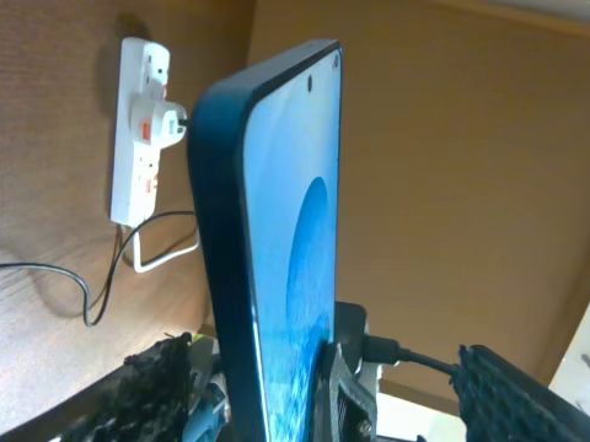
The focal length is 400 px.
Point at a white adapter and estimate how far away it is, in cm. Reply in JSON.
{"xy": [149, 128], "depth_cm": 41.1}
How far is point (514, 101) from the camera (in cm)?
76.0
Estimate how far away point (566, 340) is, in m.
0.876
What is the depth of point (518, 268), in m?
0.855
